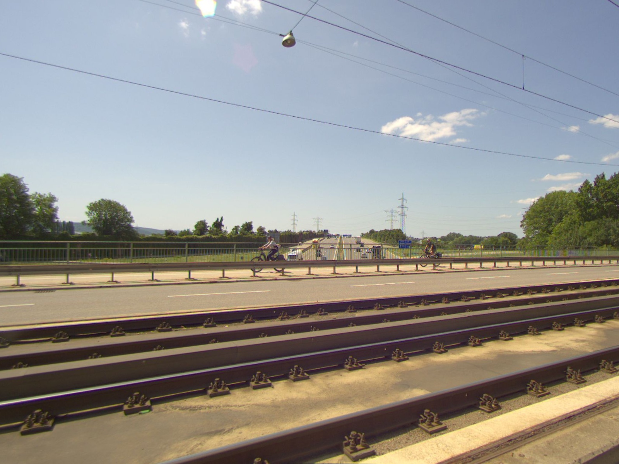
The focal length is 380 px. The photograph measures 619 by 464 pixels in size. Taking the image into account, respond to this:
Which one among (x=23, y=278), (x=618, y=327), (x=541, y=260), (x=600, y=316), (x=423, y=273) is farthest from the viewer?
(x=541, y=260)

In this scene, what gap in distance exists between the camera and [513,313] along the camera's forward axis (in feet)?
23.2

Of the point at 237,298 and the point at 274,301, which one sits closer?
the point at 274,301

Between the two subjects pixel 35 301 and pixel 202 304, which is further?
pixel 35 301

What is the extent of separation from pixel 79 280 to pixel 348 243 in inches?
545

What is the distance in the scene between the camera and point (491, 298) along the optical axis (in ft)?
30.8

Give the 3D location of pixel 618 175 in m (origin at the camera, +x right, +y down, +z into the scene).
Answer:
(39.35, -6.95, 46.27)

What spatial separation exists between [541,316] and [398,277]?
8.92 metres

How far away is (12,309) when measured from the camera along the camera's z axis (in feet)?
27.6

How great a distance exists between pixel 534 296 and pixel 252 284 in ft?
28.7

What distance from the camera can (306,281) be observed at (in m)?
14.4

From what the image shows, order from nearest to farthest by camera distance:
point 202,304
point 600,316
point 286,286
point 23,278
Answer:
1. point 600,316
2. point 202,304
3. point 286,286
4. point 23,278

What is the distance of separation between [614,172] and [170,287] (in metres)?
56.1

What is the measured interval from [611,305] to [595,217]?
48247 millimetres

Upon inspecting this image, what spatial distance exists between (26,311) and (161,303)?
252 centimetres

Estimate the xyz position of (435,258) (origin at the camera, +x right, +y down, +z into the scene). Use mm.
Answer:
(7119, 1429, 21147)

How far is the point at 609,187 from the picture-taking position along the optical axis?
46.6m

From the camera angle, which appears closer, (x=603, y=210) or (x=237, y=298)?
(x=237, y=298)

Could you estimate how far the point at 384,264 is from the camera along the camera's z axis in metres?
21.8

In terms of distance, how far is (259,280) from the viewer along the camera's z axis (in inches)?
585

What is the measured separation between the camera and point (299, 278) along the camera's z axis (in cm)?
1544

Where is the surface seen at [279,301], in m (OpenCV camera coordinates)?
(-0.72, 1.65, 9.48)

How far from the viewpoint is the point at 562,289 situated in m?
11.1
